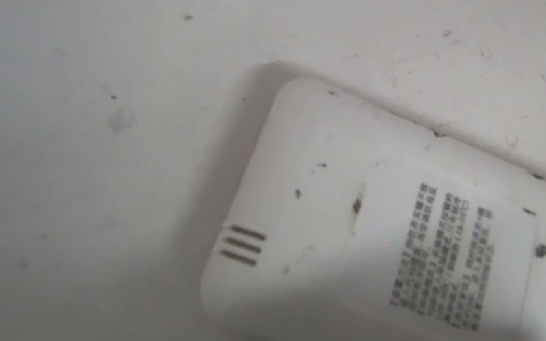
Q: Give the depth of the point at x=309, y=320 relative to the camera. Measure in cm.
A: Around 9.7 cm
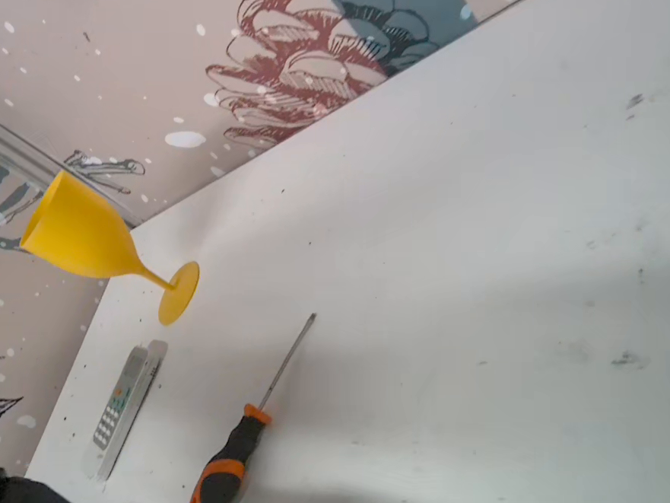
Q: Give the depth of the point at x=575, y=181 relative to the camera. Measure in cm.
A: Around 28.1 cm
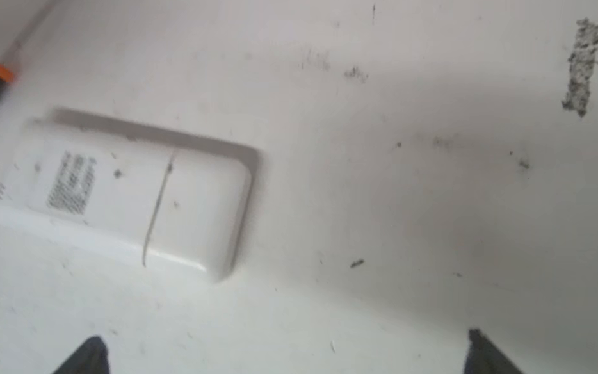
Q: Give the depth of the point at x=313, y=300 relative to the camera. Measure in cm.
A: Around 19.6 cm
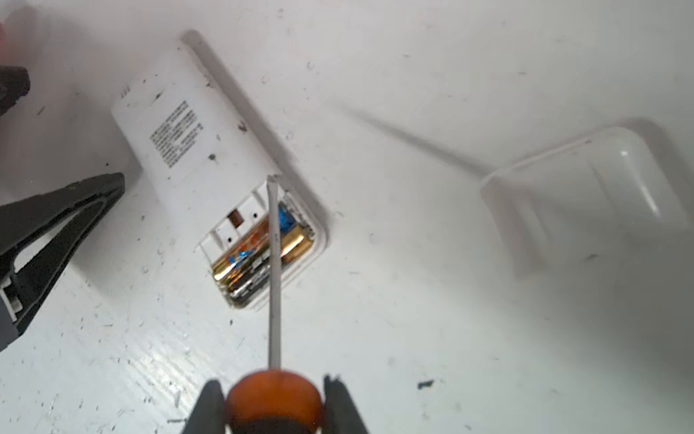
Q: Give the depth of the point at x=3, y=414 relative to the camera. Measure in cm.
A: Around 23.7 cm
